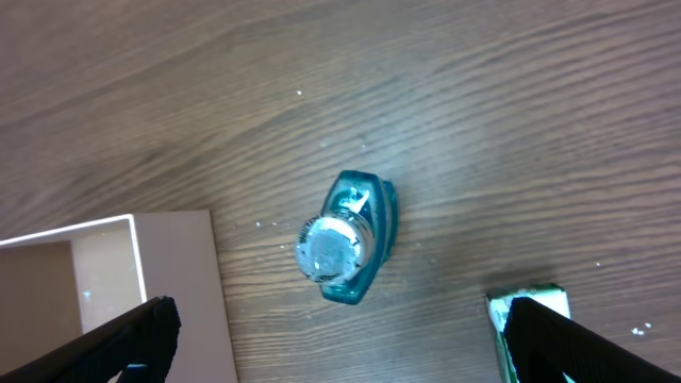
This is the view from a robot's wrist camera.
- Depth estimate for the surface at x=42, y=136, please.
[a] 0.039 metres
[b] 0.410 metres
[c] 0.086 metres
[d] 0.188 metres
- b
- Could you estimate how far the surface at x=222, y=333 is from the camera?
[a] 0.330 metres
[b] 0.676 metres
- a
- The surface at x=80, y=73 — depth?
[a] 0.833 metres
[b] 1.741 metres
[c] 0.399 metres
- c
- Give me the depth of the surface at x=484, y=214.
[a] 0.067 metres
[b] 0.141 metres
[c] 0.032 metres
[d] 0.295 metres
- d
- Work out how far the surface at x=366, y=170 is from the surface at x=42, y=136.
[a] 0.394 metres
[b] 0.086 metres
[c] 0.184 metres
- a
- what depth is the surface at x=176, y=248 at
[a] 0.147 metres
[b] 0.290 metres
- b
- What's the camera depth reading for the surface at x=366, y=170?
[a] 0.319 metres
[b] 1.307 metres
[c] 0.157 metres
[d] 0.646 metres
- a
